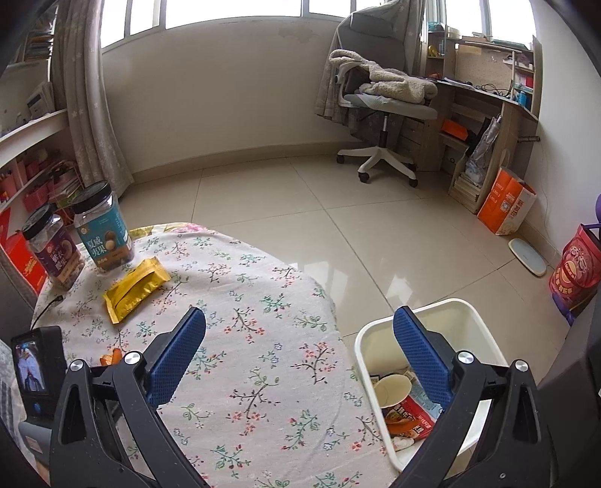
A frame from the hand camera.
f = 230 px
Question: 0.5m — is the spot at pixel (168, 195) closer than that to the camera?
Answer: No

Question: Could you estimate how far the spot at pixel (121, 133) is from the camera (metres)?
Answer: 1.052m

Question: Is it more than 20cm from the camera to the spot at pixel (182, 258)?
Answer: Yes

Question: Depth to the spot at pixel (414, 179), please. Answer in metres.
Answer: 1.226m

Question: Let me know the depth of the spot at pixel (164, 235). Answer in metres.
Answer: 0.426m

